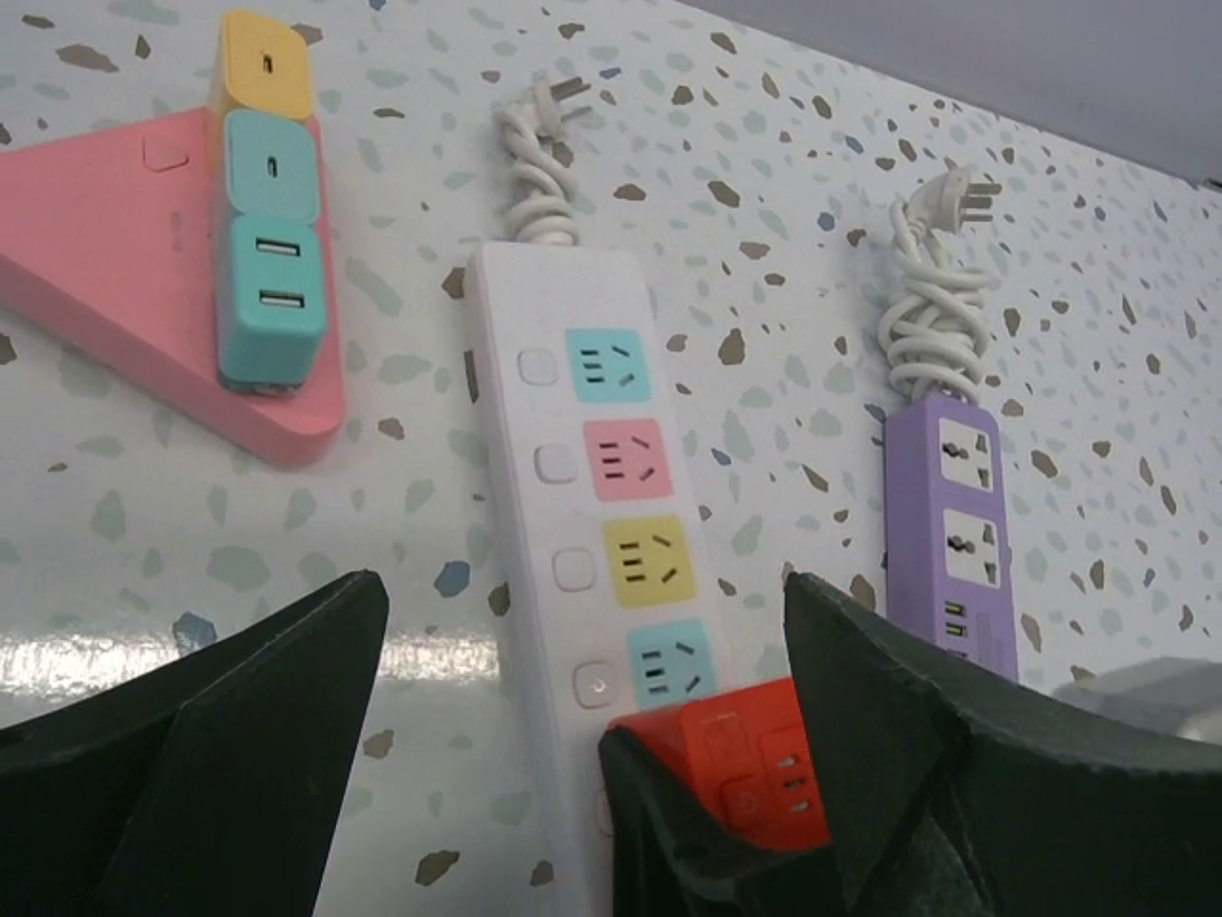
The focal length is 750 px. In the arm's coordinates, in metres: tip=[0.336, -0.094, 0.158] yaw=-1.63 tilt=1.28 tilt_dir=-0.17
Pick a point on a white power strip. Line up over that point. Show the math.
White power strip: at (613, 616)
Where the gripper would land: (451, 683)
Gap right in the picture ≈ 0.051 m
Gap up in the picture ≈ 0.023 m
Picture right, in the arm's axes = (cos(yaw), sin(yaw)) = (cos(-1.63), sin(-1.63)) = (-0.059, -0.998)
Picture up, in the arm's axes = (-sin(yaw), cos(yaw)) = (0.998, -0.059)
Move = gap right · picture right + gap up · picture up = 0.051 · (-0.059, -0.998) + 0.023 · (0.998, -0.059) = (0.020, -0.052) m
New position = tip + move = (0.336, -0.094) + (0.020, -0.052) = (0.356, -0.146) m
Distance to move = √(0.020² + (-0.052)²) = 0.056 m
Lined up before moving (within 0.02 m)? 0.056 ≥ 0.02, so no
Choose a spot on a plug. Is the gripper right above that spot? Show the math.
Plug: at (948, 201)
Where the gripper would land: (451, 683)
Gap right in the picture ≈ 0.231 m
Gap up in the picture ≈ 0.256 m
Picture right, in the arm's axes = (cos(yaw), sin(yaw)) = (cos(-1.63), sin(-1.63)) = (-0.059, -0.998)
Picture up, in the arm's axes = (-sin(yaw), cos(yaw)) = (0.998, -0.059)
Move = gap right · picture right + gap up · picture up = 0.231 · (-0.059, -0.998) + 0.256 · (0.998, -0.059) = (0.242, -0.246) m
New position = tip + move = (0.336, -0.094) + (0.242, -0.246) = (0.578, -0.340) m
Distance to move = √(0.242² + (-0.246)²) = 0.345 m
Lined up (within 0.02 m)? 0.345 ≥ 0.02, so no
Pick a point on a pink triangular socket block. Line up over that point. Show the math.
Pink triangular socket block: at (104, 224)
Where the gripper would land: (451, 683)
Gap right in the picture ≈ -0.135 m
Gap up in the picture ≈ 0.132 m
Picture right, in the arm's axes = (cos(yaw), sin(yaw)) = (cos(-1.63), sin(-1.63)) = (-0.059, -0.998)
Picture up, in the arm's axes = (-sin(yaw), cos(yaw)) = (0.998, -0.059)
Move = gap right · picture right + gap up · picture up = -0.135 · (-0.059, -0.998) + 0.132 · (0.998, -0.059) = (0.140, 0.127) m
New position = tip + move = (0.336, -0.094) + (0.140, 0.127) = (0.476, 0.033) m
Distance to move = √(0.140² + 0.127²) = 0.189 m
Lined up before moving (within 0.02 m)? 0.189 ≥ 0.02, so no
